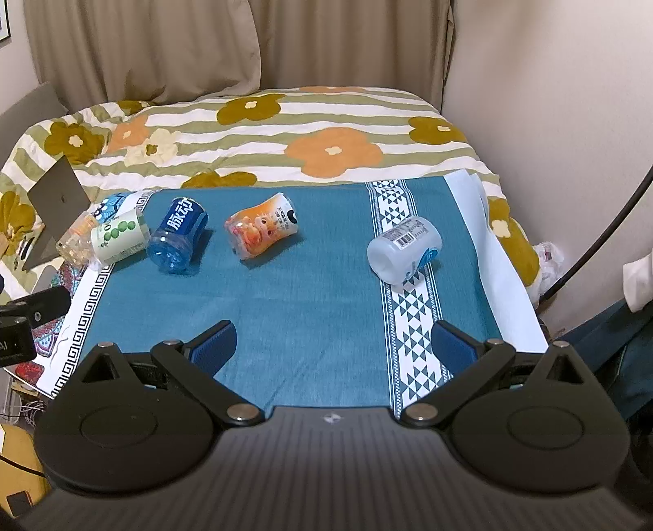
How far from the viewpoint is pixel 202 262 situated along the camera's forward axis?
38.8cm

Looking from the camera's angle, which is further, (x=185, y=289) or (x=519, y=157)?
(x=519, y=157)

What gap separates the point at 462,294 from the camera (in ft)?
1.159

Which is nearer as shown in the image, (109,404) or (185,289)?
(109,404)

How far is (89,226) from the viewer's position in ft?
1.211

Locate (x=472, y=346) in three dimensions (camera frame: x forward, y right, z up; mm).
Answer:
(95, 50, -33)

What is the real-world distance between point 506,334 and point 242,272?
0.320 meters

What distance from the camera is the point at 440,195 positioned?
1.565ft

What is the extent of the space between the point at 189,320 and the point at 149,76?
155.0cm

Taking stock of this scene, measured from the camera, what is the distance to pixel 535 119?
2.319 ft

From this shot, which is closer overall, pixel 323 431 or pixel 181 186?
pixel 323 431

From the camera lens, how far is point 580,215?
1.957 ft

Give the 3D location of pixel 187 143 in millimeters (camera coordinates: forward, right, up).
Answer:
(968, -517, 397)

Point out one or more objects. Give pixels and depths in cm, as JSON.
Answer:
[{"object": "blue cup", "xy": [177, 234], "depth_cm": 34.6}, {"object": "green-dot cup", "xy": [120, 236], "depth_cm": 35.1}, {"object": "frosted cup", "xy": [403, 250], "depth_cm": 32.7}, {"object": "orange cup", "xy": [263, 230], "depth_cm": 36.1}, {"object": "yellow-printed cup", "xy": [76, 246], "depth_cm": 35.0}]

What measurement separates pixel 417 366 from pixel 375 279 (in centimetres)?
12.1

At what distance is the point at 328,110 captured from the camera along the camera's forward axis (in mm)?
1053

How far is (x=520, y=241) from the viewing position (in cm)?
57.4

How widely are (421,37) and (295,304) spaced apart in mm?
1439
